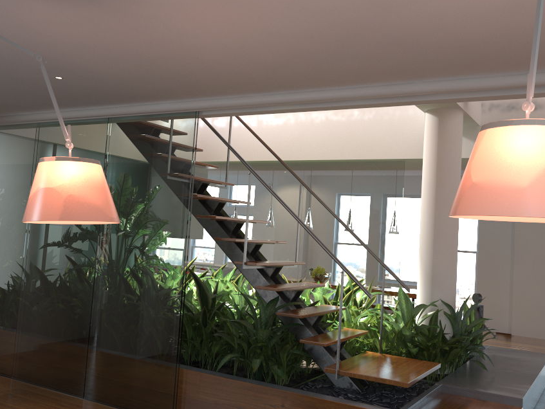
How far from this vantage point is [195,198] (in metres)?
4.76

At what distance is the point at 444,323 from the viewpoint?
186 inches

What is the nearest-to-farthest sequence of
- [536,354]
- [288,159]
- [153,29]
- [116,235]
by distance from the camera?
[153,29]
[116,235]
[536,354]
[288,159]

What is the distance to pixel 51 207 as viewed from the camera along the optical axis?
2062 millimetres

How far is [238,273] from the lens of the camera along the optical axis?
6.86 m

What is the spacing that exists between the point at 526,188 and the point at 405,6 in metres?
1.26

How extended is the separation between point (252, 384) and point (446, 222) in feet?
6.91

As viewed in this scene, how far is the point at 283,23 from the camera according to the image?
8.40ft

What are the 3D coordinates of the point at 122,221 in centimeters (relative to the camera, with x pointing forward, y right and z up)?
(458, -119, -13)

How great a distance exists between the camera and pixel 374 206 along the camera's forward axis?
6106 millimetres

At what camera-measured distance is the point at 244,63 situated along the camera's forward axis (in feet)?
10.5

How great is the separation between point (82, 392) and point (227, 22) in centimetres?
338

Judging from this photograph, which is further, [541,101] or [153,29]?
[541,101]

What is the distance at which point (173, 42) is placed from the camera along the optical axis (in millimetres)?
2940

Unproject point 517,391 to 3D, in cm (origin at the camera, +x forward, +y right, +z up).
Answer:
(412, 179, -137)

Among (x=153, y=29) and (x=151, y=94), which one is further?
(x=151, y=94)

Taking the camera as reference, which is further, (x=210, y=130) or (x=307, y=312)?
(x=210, y=130)

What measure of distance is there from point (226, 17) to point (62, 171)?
3.30 feet

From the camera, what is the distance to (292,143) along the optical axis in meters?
6.53

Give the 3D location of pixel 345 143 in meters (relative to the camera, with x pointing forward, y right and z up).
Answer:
(6.18, 0.79, 0.66)

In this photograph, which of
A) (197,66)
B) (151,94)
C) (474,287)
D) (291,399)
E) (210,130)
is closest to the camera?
(197,66)

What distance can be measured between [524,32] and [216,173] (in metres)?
5.15

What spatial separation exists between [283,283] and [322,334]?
0.53 m
